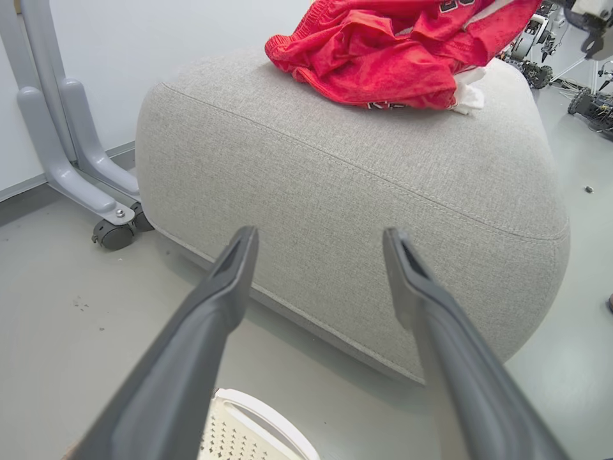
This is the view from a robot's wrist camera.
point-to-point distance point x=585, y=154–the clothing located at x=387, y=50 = 171.8 cm
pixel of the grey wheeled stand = x=68, y=147
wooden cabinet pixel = wooden cabinet not visible
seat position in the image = x=350, y=166
